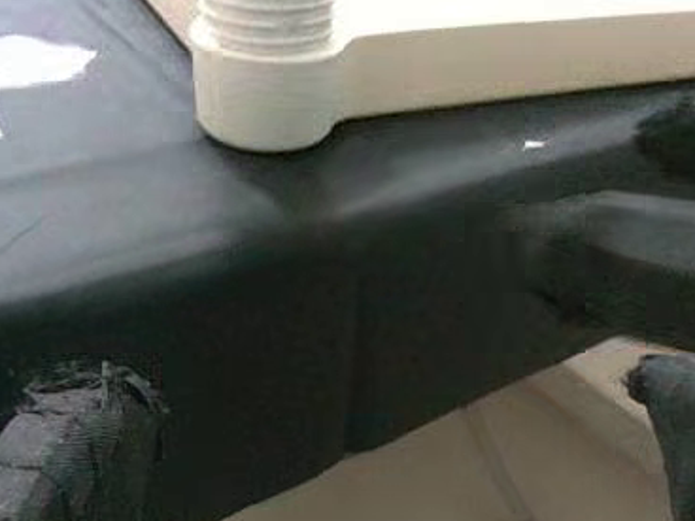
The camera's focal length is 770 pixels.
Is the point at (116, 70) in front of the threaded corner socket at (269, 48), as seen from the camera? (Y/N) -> N
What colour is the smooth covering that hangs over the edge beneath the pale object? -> Black
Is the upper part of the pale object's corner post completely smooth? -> No, the upper part of the post has ridges running around it.
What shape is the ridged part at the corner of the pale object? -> It is round, like a short cylinder.
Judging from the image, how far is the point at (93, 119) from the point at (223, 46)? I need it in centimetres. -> 6.2
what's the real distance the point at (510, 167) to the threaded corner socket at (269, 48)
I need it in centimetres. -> 10.2
